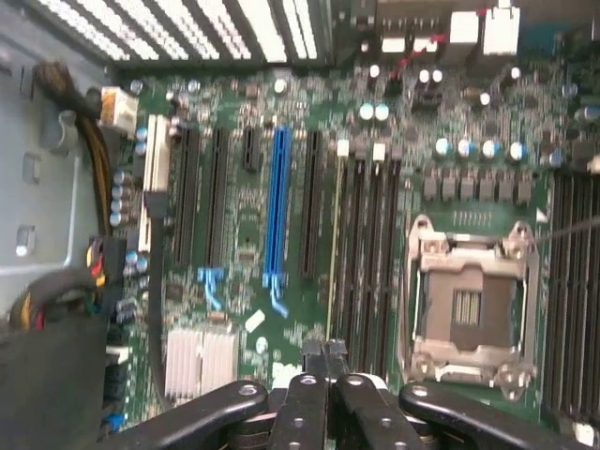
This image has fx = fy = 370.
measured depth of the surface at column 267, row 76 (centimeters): 24
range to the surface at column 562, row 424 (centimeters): 19
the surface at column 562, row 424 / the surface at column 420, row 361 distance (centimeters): 8
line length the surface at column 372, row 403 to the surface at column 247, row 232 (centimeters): 16
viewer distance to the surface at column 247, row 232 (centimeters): 24
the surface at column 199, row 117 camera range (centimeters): 24
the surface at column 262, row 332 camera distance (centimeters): 23
